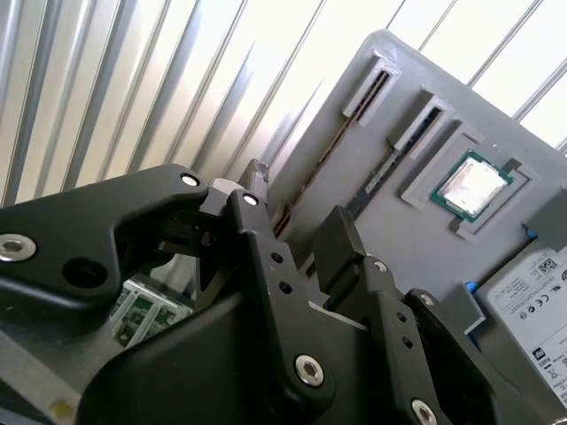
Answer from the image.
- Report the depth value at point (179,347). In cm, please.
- approx. 6 centimetres
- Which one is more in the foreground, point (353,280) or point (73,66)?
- point (353,280)
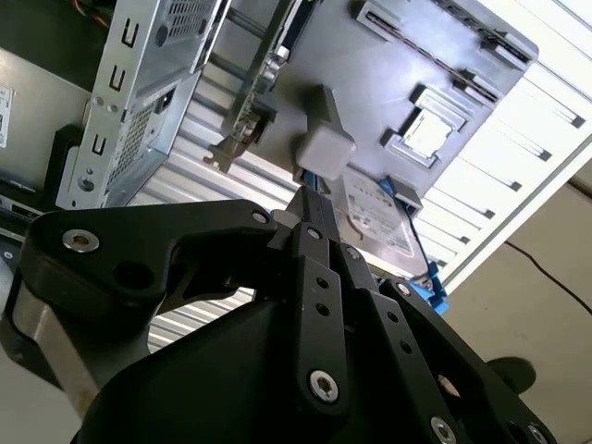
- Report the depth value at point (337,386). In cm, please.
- approx. 6 centimetres
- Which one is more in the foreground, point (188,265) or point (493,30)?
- point (188,265)
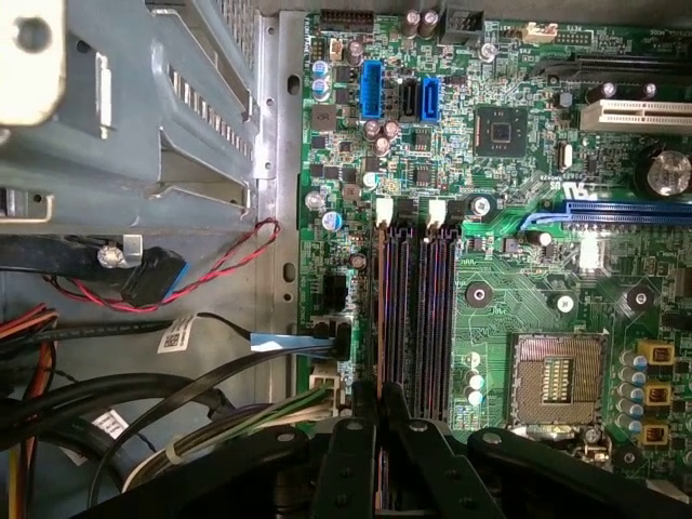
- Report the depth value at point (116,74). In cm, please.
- approx. 6 centimetres
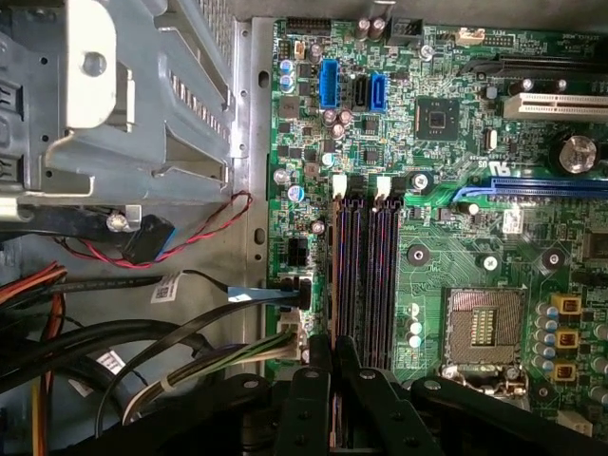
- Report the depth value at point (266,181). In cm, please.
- approx. 20 centimetres
